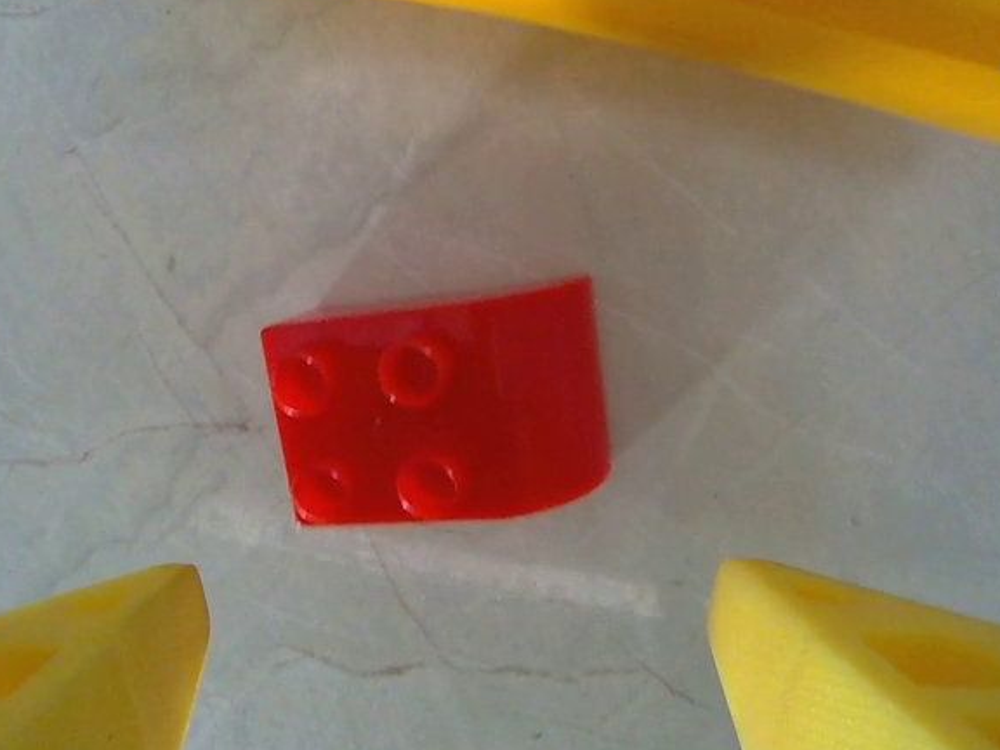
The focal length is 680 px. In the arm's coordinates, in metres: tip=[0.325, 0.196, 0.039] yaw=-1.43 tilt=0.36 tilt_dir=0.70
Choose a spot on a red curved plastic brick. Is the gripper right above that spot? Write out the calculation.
Red curved plastic brick: pixel (436, 400)
Spot straight below the gripper: (485, 520)
Gap right in the image: about -0.003 m
Gap up in the image: about 0.027 m
Image right, in the arm's axes = (cos(yaw), sin(yaw)) = (cos(-1.43), sin(-1.43)) = (0.140, -0.990)
Image up, in the arm's axes = (-sin(yaw), cos(yaw)) = (0.990, 0.140)
Move = gap right * image right + gap up * image up = -0.003 * (0.140, -0.990) + 0.027 * (0.990, 0.140) = (0.026, 0.007) m
Goal = tip + move = (0.325, 0.196) + (0.026, 0.007) = (0.351, 0.203) m
Length of the move = sqrt(0.026^2 + 0.007^2) = 0.027 m
Lined up (within 0.02 m)? 0.027 >= 0.02, so no
